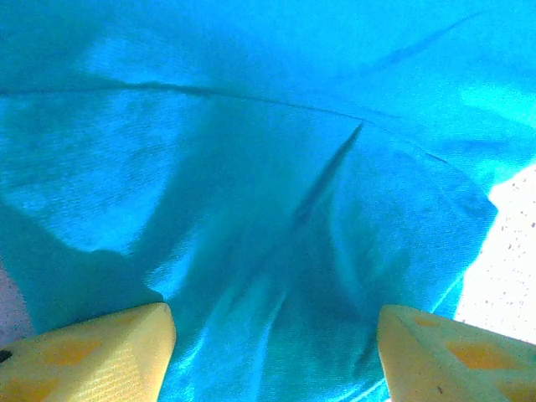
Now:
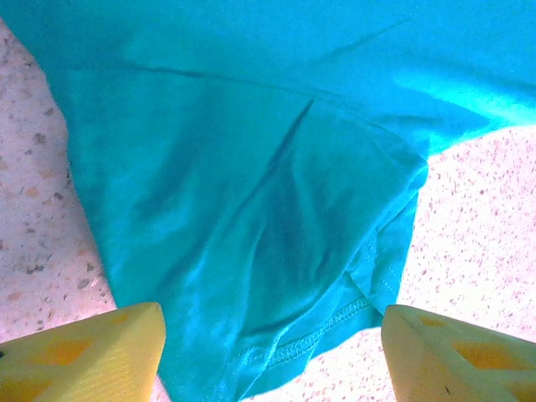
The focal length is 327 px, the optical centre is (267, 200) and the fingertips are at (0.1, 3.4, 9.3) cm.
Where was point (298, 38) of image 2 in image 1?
[347, 39]
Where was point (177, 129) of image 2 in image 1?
[174, 171]
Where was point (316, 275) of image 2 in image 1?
[356, 369]
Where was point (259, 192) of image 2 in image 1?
[281, 249]
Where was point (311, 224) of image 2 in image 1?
[350, 296]
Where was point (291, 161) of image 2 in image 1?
[327, 207]
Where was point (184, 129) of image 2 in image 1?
[183, 170]
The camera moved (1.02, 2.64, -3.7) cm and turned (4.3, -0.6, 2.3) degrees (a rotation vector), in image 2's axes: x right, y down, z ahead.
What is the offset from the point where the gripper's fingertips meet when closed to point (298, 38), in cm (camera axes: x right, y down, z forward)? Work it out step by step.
Match in image 1: (347, 39)
Lens distortion: small
Without the rotation = (347, 39) rotated by (-4.3, 0.6, -2.3) degrees = (342, 65)
Disparity in x = 342 - 298 = 44 px
Pixels from centre = 342 - 267 = 75 px
Depth = (focal length * move right - pixels from centre * move ahead) / disparity = (327 * 1.02 - 75 * (-3.7)) / 44 = (333.54 - (-277.5)) / 44 = 611.04 / 44 = 13.9 cm
Right of the camera = (x - centre x) * depth / focal length = (298 - 267) * 13.9 / 327 = 1.3 cm
Down from the camera = (y - centre y) * depth / focal length = (38 - 200) * 13.9 / 327 = -6.9 cm
From the fingertips = (right, down, depth) - fingertips = (1.3, -6.9, 13.9) - (0.1, 3.4, 9.3) = (1.2, -10.3, 4.6) cm
Would the fingertips close on that exact spot? no
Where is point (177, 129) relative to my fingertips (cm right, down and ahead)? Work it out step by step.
Match in image 1: (174, 171)
Lens distortion: small
Without the rotation = (174, 171) rotated by (-4.3, 0.6, -2.3) degrees = (177, 199)
Disparity in y = 199 - 129 = 70 px
Pixels from centre = 199 - 200 = -1 px
Depth = (focal length * move down - pixels from centre * move ahead) / disparity = (327 * 2.64 - (-1) * (-3.7)) / 70 = (863.28 - 3.7) / 70 = 859.58 / 70 = 12.3 cm
Right of the camera = (x - centre x) * depth / focal length = (177 - 267) * 12.3 / 327 = -3.4 cm
Down from the camera = (y - centre y) * depth / focal length = (129 - 200) * 12.3 / 327 = -2.7 cm
From the fingertips = (right, down, depth) - fingertips = (-3.4, -2.7, 12.3) - (0.1, 3.4, 9.3) = (-3.5, -6.1, 3.0) cm
Would the fingertips close on that exact spot? no
